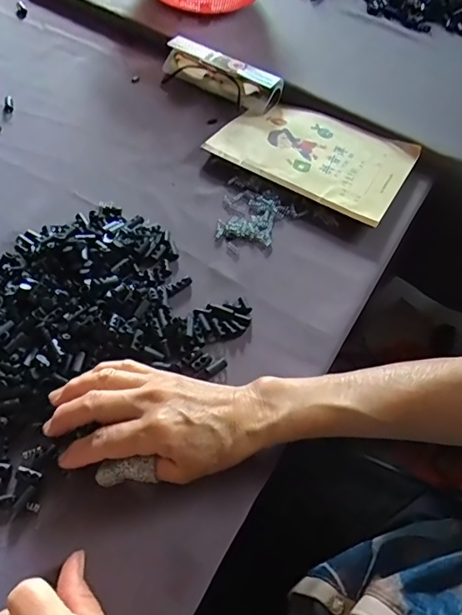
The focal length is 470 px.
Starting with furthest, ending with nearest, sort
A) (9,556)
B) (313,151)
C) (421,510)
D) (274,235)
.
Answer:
(313,151)
(274,235)
(421,510)
(9,556)

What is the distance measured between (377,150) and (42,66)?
0.440 meters

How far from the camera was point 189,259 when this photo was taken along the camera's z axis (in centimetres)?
45.6

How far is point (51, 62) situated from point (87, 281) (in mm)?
384

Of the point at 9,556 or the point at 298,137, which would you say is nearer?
the point at 9,556

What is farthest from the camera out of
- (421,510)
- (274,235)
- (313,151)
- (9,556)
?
(313,151)

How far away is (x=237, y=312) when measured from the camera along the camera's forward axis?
1.378 ft

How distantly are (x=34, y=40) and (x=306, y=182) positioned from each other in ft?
1.462

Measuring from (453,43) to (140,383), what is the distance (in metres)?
0.697

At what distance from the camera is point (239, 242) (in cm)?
46.9

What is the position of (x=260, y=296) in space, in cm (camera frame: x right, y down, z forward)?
(2.7, -1.0, 43.7)

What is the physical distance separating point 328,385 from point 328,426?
0.029 meters

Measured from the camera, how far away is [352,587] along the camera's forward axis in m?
0.329

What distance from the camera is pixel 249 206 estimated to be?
19.59 inches

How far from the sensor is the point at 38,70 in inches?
23.83

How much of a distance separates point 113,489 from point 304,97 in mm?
499

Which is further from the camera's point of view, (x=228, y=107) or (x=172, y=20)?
(x=172, y=20)

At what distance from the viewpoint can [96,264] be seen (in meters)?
0.415

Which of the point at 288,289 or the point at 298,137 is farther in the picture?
the point at 298,137

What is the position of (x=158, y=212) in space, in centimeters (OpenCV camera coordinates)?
(-7.5, -9.7, 48.5)

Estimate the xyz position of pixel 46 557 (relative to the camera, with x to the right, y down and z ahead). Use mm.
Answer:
(-121, 164, 309)

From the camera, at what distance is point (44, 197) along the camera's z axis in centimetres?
48.8

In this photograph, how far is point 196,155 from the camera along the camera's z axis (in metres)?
0.529
